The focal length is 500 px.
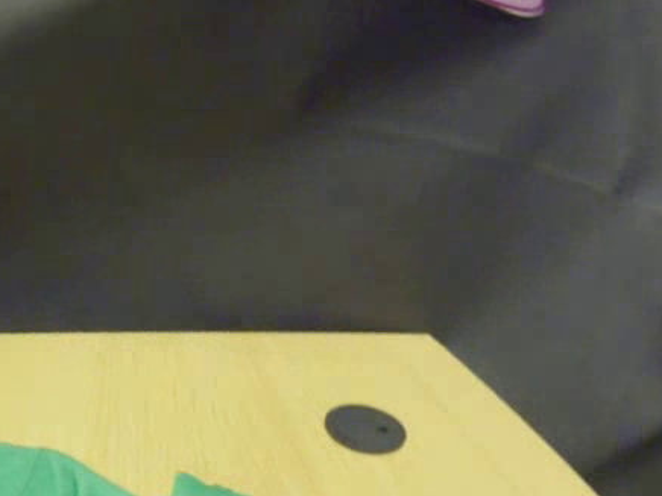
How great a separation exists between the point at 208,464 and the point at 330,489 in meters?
0.069

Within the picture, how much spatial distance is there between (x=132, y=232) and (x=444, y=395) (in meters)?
0.284

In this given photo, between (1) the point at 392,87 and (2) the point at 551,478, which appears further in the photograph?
(1) the point at 392,87

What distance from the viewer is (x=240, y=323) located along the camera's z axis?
0.418 metres

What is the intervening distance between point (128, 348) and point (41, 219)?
14.0 cm

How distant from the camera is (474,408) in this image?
1.147 ft

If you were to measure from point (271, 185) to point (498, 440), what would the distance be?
0.897ft

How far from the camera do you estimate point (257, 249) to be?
0.397 meters

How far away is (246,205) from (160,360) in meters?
0.152

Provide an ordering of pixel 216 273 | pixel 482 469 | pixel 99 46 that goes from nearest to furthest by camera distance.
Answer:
pixel 482 469, pixel 99 46, pixel 216 273

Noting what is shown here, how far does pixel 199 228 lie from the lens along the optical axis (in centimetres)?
37.9

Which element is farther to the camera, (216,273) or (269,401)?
(216,273)

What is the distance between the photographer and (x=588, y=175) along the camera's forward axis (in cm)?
40.5

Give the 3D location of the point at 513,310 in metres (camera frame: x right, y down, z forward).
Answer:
(0.176, 0.055, 0.439)

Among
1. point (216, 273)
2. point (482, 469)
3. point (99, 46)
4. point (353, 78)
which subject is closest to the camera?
point (482, 469)

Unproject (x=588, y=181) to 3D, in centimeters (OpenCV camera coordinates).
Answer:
(24.2, -8.8, 40.6)

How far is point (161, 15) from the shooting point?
30.8cm

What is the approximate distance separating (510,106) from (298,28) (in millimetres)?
184

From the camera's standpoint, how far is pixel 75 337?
34.6 centimetres

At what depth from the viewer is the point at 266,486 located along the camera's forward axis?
0.224 meters

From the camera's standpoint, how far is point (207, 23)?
0.320m

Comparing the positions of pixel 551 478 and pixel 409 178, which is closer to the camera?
pixel 551 478

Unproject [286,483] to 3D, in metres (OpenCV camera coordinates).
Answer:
(-0.020, 0.140, 0.229)
